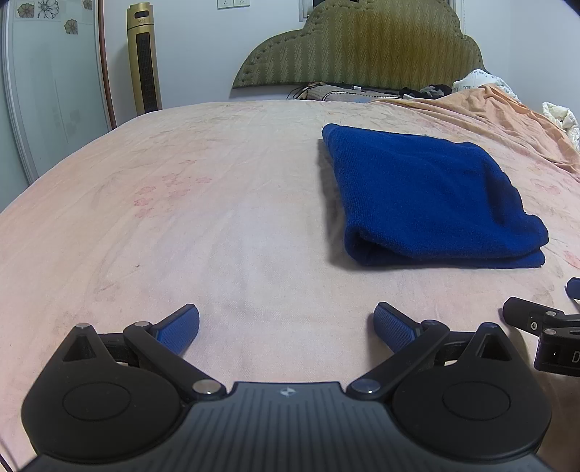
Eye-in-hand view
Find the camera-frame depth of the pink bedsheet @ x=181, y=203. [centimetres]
23.2 cm.
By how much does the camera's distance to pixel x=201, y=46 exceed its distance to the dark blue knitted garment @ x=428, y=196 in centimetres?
90.4 cm.
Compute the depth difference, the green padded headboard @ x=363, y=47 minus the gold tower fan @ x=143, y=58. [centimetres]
38.0 cm.
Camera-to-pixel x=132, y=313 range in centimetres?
13.6 cm.
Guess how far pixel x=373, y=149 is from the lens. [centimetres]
24.0 cm.
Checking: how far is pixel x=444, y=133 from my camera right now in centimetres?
42.4 cm.
